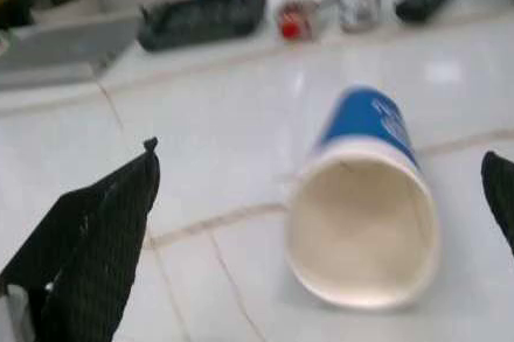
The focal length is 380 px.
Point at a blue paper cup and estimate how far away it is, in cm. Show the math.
Location: (347, 182)
Edge pixels: (293, 197), (431, 197)
Size in the image = 431 - 293 = 138 px
Real size: about 9.0 cm
Distance from the camera = focal length * real size / size in the image = 380 * 9.0 / 138 = 24.8 cm
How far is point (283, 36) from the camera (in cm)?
64.9
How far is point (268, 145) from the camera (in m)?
0.437
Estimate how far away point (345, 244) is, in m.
0.273
